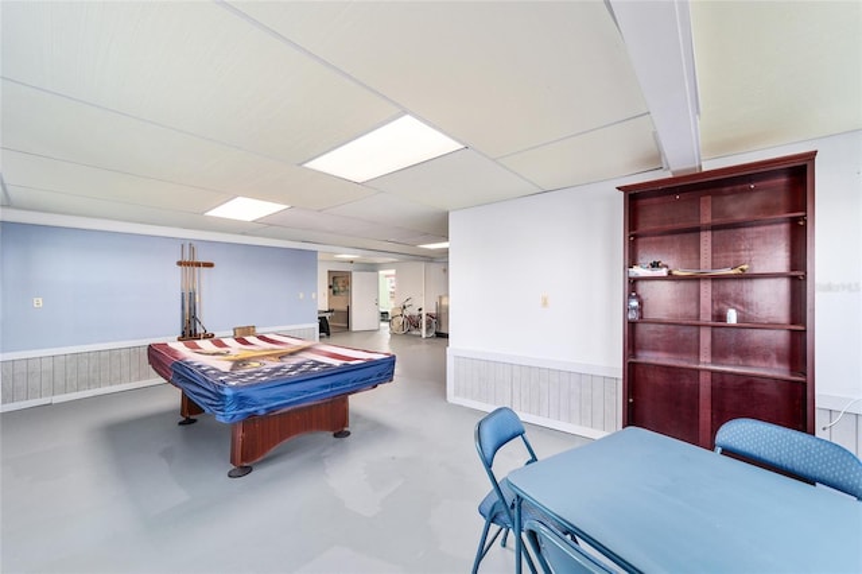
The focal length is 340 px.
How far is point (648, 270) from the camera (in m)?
2.73
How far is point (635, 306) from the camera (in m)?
2.84
